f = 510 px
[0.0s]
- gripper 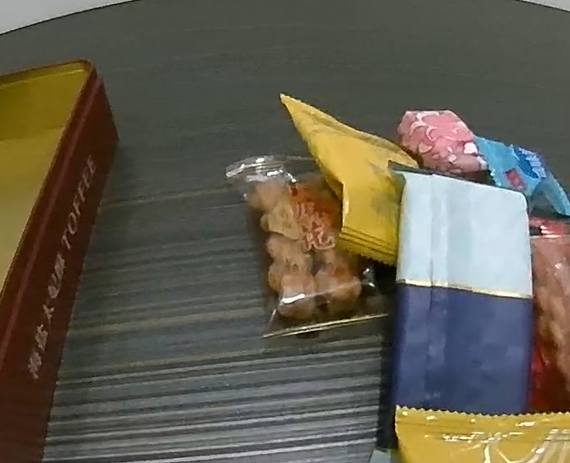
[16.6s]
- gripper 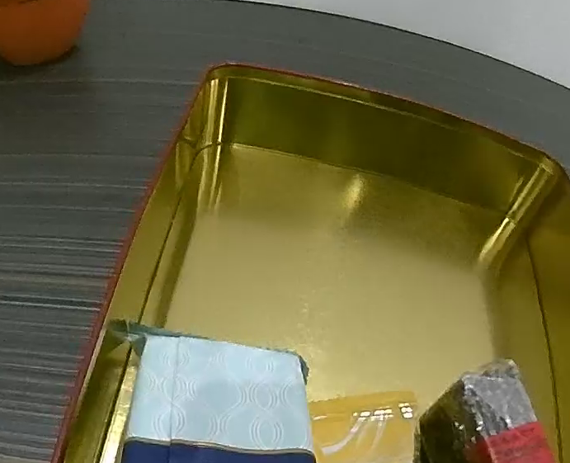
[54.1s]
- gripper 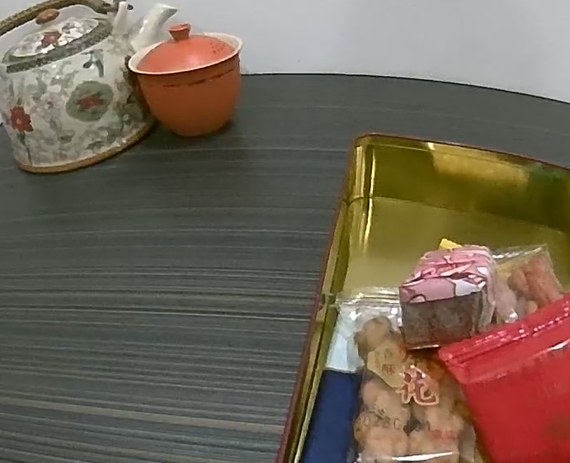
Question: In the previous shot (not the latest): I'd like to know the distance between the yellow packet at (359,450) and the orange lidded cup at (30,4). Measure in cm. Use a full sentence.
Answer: Measured point to point, the yellow packet at (359,450) and the orange lidded cup at (30,4) are 28.9 cm apart.

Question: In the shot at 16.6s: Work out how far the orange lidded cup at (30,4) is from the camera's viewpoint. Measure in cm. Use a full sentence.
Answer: Measured from the camera, the orange lidded cup at (30,4) is 25.4 cm away.

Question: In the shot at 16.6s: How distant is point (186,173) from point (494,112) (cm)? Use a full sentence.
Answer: A string stretched from point (494,112) to point (186,173) would measure 25.9 cm.

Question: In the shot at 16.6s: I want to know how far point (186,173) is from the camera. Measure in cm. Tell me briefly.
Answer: The z-distance from the camera to point (186,173) is 20.2 cm.

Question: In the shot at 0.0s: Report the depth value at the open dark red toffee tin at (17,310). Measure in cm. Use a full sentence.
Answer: The open dark red toffee tin at (17,310) sits 15.6 cm from the camera.

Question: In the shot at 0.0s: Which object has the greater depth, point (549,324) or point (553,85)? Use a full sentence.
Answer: From the camera's viewpoint, the farther of point (549,324) and point (553,85) is point (553,85).

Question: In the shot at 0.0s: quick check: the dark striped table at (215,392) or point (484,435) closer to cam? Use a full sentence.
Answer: Comparing how far the dark striped table at (215,392) and point (484,435) are from the camera, the nearer is point (484,435).

